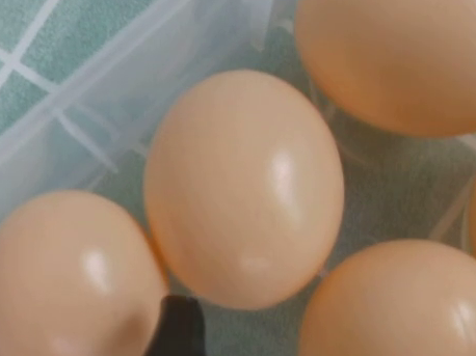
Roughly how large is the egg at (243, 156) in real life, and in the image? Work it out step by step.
True size ~ 5.3 cm
Edges: (243, 71), (243, 308)
Apparent size = 308 - 71 = 237 px
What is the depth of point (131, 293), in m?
0.139
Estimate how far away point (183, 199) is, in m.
0.133
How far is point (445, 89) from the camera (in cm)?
13.0
